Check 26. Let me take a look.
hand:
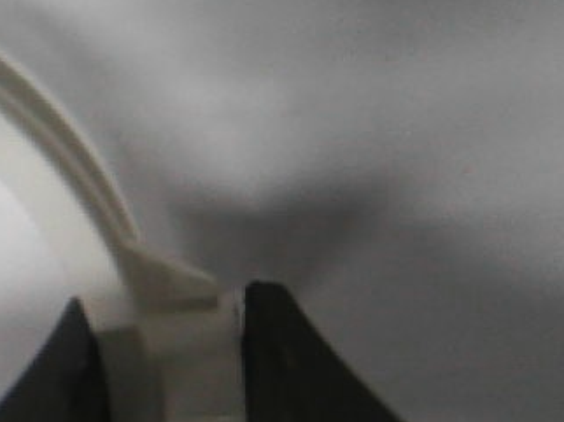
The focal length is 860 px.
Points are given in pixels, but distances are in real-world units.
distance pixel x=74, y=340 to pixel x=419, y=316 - 2.3 inches
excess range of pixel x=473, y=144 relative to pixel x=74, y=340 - 1.2 inches
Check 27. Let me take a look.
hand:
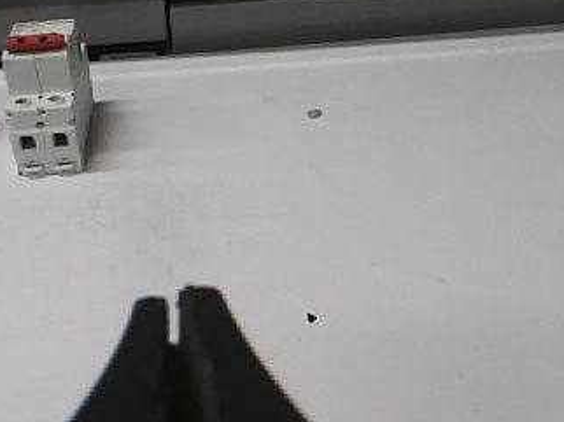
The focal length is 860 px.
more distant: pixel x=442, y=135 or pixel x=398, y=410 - Pixel x=442, y=135
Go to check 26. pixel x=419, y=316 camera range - 5.4 inches
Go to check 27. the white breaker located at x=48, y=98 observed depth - 17.1 inches
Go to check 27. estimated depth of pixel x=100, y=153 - 18.4 inches
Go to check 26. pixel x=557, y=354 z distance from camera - 5.5 inches
